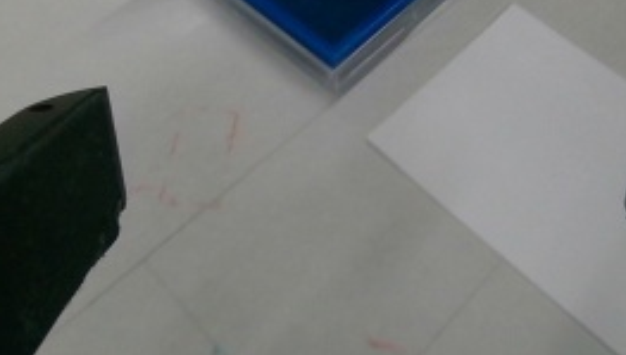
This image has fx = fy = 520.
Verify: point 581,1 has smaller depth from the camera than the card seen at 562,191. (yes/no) No.
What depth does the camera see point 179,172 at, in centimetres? Approx. 20.5 cm.
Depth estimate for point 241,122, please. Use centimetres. Approx. 21.4 cm.
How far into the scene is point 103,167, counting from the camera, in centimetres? Approx. 8.3 cm.
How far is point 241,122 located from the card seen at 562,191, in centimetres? Approx. 13.1 cm.
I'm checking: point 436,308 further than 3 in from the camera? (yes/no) Yes.
